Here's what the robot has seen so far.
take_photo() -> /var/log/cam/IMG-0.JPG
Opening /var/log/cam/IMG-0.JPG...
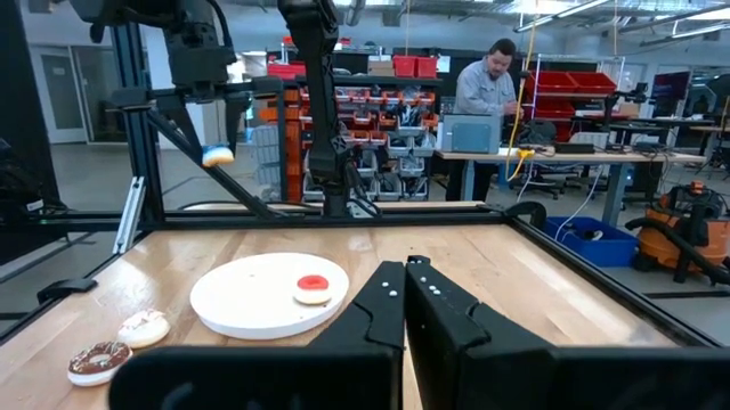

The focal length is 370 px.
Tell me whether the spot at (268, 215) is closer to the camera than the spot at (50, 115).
Yes.
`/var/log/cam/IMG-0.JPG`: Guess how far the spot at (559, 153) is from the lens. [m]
The spot at (559, 153) appears at a camera distance of 2.354 m.
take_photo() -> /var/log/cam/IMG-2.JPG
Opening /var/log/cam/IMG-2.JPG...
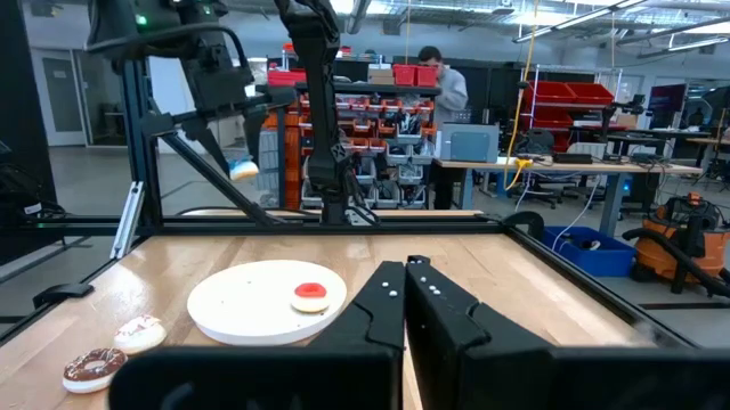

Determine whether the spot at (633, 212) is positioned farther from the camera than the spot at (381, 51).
No.
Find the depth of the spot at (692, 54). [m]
The range from the camera to the spot at (692, 54) is 4.641 m.
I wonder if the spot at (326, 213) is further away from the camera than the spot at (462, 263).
Yes.
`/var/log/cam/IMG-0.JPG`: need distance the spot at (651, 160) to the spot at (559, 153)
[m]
The spot at (651, 160) and the spot at (559, 153) sit about 0.617 m from each other.
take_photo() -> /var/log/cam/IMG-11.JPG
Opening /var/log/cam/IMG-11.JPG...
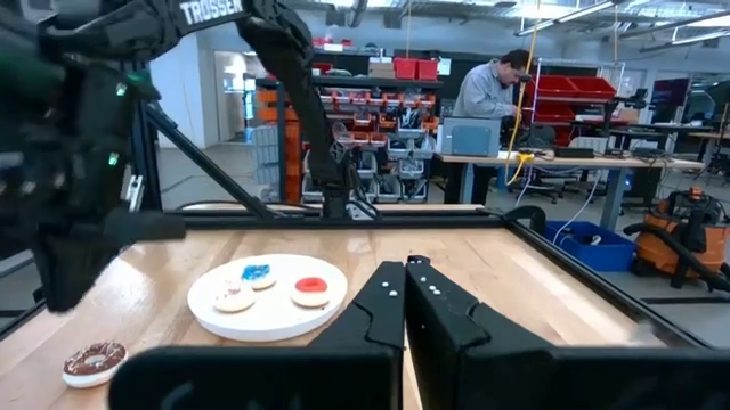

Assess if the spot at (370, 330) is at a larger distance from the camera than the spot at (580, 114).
No.
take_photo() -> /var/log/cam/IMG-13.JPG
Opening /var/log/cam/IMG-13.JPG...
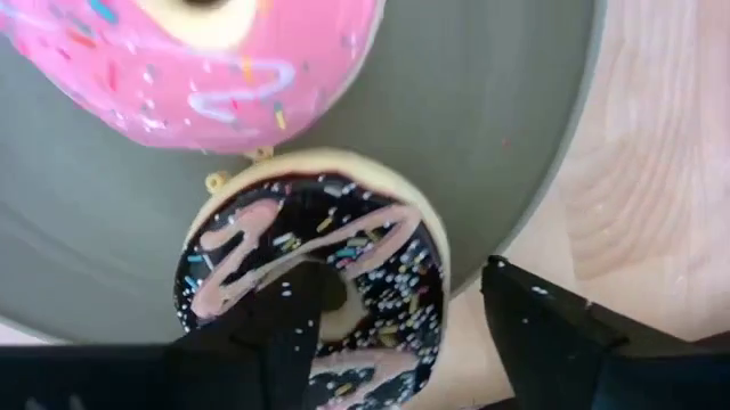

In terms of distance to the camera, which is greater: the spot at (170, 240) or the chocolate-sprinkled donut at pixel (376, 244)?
Out of the spot at (170, 240) and the chocolate-sprinkled donut at pixel (376, 244), the one further from the camera is the spot at (170, 240).
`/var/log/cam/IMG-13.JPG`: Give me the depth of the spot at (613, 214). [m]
Seen from the camera, the spot at (613, 214) lies at a depth of 0.141 m.
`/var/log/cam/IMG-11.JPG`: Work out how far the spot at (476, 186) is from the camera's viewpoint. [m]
Measured from the camera, the spot at (476, 186) is 2.529 m away.
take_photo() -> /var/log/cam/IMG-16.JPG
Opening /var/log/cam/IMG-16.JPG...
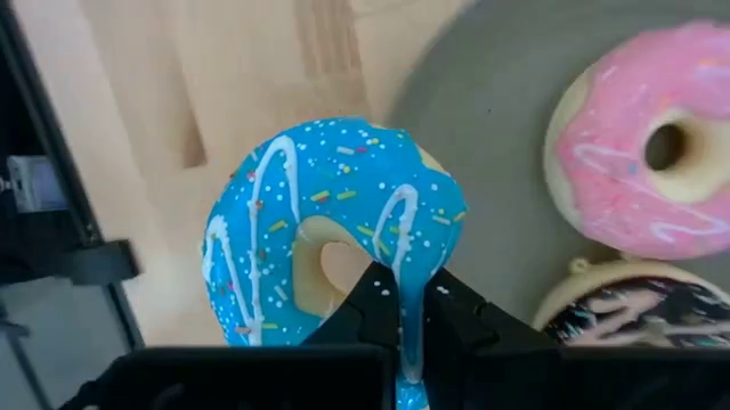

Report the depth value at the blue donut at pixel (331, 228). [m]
The scene depth at the blue donut at pixel (331, 228) is 0.097 m.
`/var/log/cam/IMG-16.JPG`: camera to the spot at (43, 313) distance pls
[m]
The spot at (43, 313) is at a depth of 0.266 m.
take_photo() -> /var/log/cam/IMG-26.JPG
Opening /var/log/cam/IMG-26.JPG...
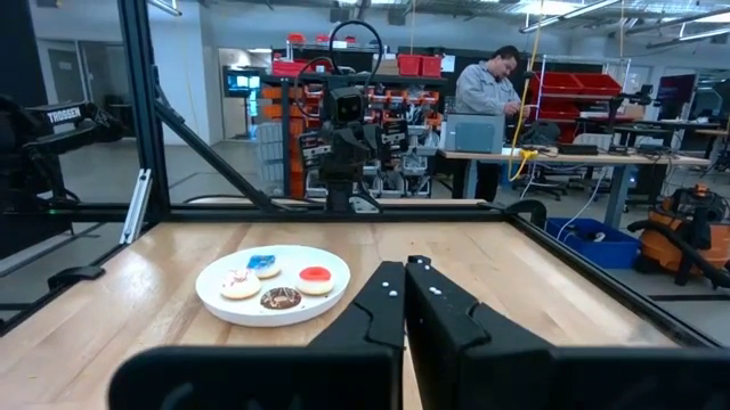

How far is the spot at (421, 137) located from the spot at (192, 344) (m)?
Straight-line distance, the spot at (421, 137) to the spot at (192, 344): 2.174 m.
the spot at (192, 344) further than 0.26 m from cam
Yes.
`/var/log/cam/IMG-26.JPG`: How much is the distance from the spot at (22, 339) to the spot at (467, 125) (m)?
The estimated distance from the spot at (467, 125) to the spot at (22, 339) is 2.061 m.
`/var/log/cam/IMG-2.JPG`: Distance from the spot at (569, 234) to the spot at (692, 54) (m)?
The spot at (569, 234) lies at a distance from the spot at (692, 54) of about 3.963 m.
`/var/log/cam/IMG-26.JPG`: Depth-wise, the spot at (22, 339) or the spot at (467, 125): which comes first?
Of the two, the spot at (22, 339) and the spot at (467, 125), the one nearest the camera is the spot at (22, 339).
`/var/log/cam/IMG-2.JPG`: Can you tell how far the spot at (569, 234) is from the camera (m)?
The range from the camera to the spot at (569, 234) is 2.643 m.
